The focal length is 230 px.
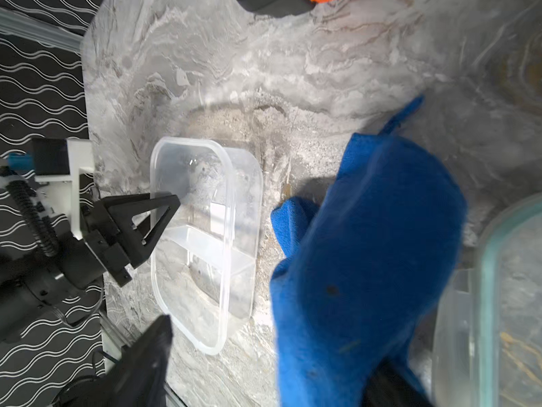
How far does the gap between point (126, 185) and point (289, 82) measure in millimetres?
393

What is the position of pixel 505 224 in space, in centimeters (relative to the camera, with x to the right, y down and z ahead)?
(12.7, 1.0, 13.4)

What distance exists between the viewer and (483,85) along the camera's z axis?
5.28 inches

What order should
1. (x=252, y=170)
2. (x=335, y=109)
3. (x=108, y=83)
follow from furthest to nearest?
(x=108, y=83) → (x=252, y=170) → (x=335, y=109)

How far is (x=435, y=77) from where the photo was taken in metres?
0.146

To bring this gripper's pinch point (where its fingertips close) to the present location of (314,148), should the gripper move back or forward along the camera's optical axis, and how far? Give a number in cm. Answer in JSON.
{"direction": "forward", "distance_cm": 10.0}

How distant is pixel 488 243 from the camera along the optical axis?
0.139 metres

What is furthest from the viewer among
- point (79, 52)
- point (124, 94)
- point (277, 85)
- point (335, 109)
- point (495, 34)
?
point (79, 52)

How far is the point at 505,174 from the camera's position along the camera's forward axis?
0.434ft

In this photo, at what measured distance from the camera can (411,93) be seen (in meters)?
0.153

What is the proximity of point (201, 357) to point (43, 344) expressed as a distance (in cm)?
56.3

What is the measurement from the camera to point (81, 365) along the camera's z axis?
25.10 inches

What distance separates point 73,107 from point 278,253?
0.760 m

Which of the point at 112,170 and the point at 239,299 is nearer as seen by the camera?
the point at 239,299

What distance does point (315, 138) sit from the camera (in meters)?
0.195

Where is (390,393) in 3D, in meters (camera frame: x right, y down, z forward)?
(0.032, 0.048, 0.066)

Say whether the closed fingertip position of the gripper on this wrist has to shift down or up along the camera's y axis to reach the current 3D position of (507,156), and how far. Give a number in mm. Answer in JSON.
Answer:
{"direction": "up", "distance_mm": 73}

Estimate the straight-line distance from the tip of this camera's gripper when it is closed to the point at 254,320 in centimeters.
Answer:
17.8

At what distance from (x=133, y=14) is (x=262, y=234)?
41.5 centimetres

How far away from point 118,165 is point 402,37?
0.511m

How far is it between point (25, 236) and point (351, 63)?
0.804 metres

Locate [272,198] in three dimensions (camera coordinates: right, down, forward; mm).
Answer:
(0, -4, 227)

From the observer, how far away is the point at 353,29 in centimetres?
17.0

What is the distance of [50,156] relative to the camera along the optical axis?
0.189 meters

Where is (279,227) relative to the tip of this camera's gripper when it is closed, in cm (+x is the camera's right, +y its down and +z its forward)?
(1.3, -2.9, 11.7)

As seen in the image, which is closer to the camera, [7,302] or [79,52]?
[7,302]

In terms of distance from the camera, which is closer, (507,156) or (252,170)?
(507,156)
